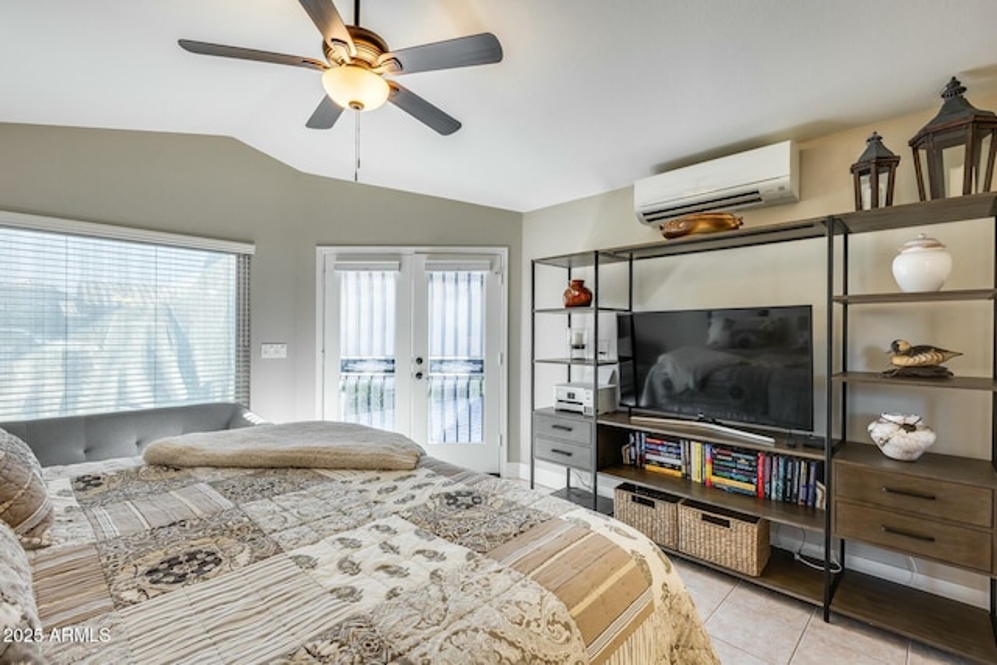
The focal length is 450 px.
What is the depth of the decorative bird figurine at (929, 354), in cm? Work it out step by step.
Endpoints: (891, 342), (961, 355)
Actual size ≈ 30.0 cm
Size in the image = √((961 − 891)² + (355 − 342)²) = 71 px
Distance from the camera = focal length × actual size ÷ size in the image = 450 × 30.0 ÷ 71 = 190.1 cm
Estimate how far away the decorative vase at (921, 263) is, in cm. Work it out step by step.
Endpoints: (891, 263), (952, 263)
Actual size ≈ 25.0 cm
Size in the image = 952 − 891 = 61 px
Distance from the camera = focal length × actual size ÷ size in the image = 450 × 25.0 ÷ 61 = 184.4 cm
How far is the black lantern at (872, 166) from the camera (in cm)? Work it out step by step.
Endpoints: (875, 131), (862, 210)
Actual size ≈ 35.1 cm
Size in the image = √((875 − 862)² + (210 − 131)²) = 80 px
Distance from the camera = focal length × actual size ÷ size in the image = 450 × 35.1 ÷ 80 = 197.4 cm
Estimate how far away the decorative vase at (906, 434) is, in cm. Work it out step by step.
Endpoints: (868, 435), (936, 435)
Actual size ≈ 28.9 cm
Size in the image = 936 − 868 = 68 px
Distance from the camera = focal length × actual size ÷ size in the image = 450 × 28.9 ÷ 68 = 191.2 cm
